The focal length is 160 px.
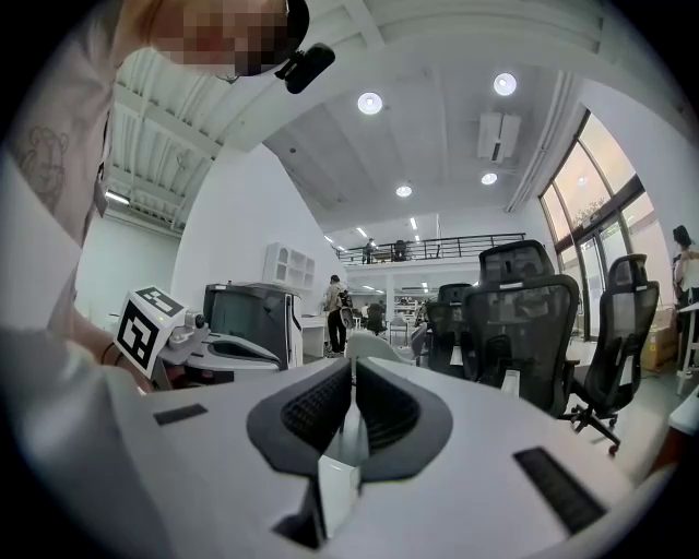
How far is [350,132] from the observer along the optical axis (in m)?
3.535

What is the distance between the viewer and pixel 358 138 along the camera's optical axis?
12.068 feet

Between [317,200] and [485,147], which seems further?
[317,200]

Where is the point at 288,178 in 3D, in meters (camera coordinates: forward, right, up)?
(2.800, -1.232, 1.956)

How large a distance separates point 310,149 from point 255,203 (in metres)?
3.304

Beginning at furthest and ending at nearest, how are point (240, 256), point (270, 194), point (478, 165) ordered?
point (478, 165) > point (270, 194) > point (240, 256)

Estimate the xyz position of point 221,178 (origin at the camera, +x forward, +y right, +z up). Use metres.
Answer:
(1.052, -1.112, 0.855)

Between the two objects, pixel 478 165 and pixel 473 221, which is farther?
pixel 473 221

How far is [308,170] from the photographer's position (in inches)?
188.54

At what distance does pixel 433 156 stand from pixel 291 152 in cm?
420.6

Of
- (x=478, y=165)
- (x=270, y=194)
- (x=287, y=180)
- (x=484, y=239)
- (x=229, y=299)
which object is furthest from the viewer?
(x=484, y=239)

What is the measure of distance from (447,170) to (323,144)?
382.6 cm

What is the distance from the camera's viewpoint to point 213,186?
1008 millimetres

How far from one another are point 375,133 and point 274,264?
165.29 inches

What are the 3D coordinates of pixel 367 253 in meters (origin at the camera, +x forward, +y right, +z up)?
(6.508, 0.596, 1.017)

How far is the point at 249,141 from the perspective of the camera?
108.1 centimetres

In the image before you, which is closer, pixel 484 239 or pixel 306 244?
pixel 306 244

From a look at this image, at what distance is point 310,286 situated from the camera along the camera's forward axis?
122.74 inches

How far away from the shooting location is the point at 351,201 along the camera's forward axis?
614.1 cm

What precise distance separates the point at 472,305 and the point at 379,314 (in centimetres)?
407.3

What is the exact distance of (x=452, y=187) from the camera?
16.023 ft

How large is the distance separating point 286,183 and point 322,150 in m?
2.414

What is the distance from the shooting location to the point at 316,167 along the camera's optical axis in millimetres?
4659
